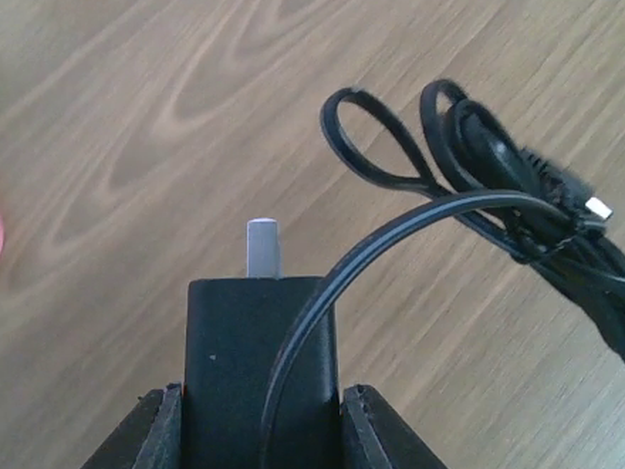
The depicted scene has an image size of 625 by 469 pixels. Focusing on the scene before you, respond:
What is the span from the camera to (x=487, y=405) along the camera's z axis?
0.580 ft

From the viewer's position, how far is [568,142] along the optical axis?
0.656 feet

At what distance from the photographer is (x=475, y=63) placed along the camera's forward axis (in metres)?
0.210

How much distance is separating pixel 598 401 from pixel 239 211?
128 millimetres

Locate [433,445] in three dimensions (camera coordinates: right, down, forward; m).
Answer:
(0.037, 0.064, 0.174)

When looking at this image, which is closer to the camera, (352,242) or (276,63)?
(352,242)

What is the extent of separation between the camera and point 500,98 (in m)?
0.206

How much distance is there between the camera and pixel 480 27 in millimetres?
214

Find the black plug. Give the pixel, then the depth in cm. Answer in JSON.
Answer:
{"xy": [233, 346], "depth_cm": 9.1}

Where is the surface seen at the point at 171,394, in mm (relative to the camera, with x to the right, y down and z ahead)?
(-23, 26, 88)

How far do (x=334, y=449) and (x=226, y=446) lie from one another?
17 millimetres

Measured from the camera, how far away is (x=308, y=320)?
90 mm

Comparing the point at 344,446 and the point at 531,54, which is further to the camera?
the point at 531,54

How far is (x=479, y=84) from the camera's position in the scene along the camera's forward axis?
0.208m

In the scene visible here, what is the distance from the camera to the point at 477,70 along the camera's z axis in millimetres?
209

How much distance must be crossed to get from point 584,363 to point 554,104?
0.089m

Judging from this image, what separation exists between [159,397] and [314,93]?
5.83 inches

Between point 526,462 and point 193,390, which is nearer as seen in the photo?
point 193,390
